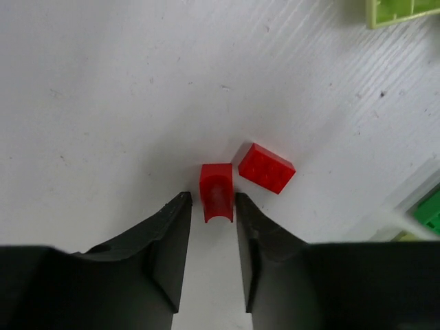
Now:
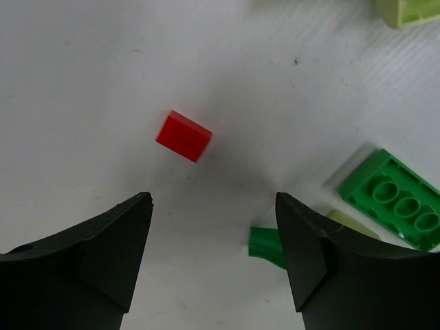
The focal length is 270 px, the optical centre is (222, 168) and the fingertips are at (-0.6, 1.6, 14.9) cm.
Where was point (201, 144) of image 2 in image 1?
[286, 177]
